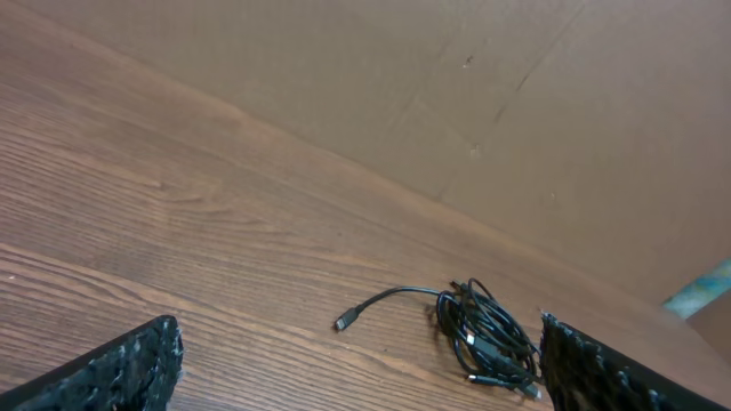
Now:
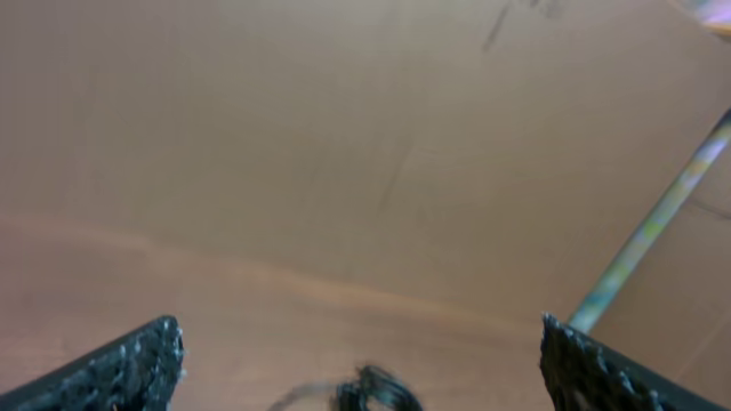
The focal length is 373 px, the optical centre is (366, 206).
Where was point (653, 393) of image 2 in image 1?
on the gripper
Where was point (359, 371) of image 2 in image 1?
[453, 283]
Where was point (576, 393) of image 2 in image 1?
on the gripper
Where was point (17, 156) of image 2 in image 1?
out of view
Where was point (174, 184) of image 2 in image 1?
[276, 36]
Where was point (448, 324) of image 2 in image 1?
[541, 266]
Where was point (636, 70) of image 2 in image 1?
out of view
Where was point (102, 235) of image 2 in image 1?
[192, 83]
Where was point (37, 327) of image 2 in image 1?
[125, 143]
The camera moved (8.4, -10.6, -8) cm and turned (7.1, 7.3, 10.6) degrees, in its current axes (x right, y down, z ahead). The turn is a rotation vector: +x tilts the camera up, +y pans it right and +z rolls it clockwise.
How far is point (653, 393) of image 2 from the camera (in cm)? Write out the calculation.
Same point in image 1: it moves with the camera, so can't triangulate
Estimated depth ≈ 6.0 cm
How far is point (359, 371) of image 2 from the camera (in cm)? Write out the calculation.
Same point in image 1: (453, 283)
Lens distortion: small
With the camera's turn undone = (453, 283) rotated by (-7.1, -7.3, -10.6) degrees = (423, 317)
Disparity in x = 423 − 359 = 64 px
Pixels from centre = 423 − 366 = 57 px
Depth = (focal length × move right − pixels from centre × move ahead) / disparity = (373 × 8.4 − 57 × (-8)) / 64 = (3133.2 − (-456)) / 64 = 3589.2 / 64 = 56.1 cm
